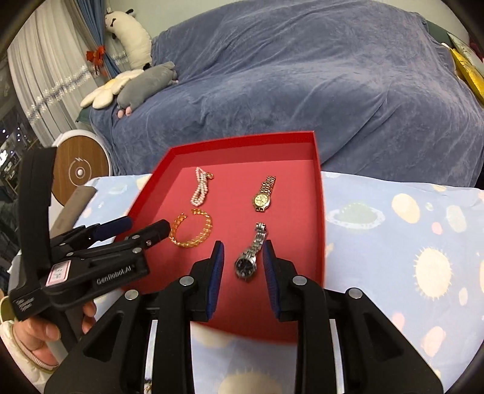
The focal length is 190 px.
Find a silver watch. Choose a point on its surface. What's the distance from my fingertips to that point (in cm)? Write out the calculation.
Where the fingertips would meet: at (243, 248), depth: about 12.9 cm
Silver watch: at (250, 253), depth: about 18.0 cm
Ahead = object depth - fingertip depth = 18.0 - 12.9 = 5.1 cm
Right of the fingertips: about 0.7 cm
Down from the fingertips: about 2.0 cm
Straight-line distance = sqrt(ahead^2 + right^2 + down^2) = sqrt(5.1^2 + 0.7^2 + 2.0^2) = 5.5 cm
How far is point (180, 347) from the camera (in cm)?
4.2
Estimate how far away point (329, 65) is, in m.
0.576
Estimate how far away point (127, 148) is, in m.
0.915
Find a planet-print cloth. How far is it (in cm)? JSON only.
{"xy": [393, 230], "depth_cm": 16.0}
